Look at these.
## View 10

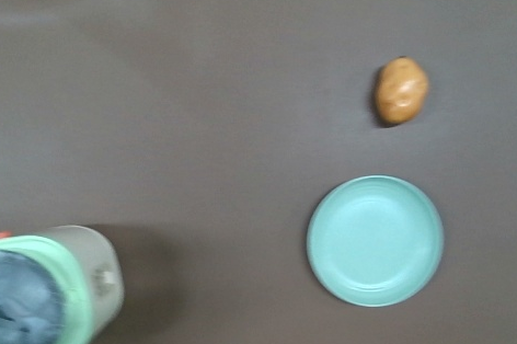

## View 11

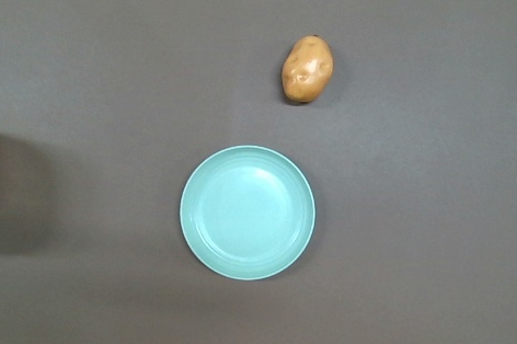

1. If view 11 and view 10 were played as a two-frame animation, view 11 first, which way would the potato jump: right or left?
right
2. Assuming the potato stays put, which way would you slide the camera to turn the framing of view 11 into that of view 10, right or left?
left
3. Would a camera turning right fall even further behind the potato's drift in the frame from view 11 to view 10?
no
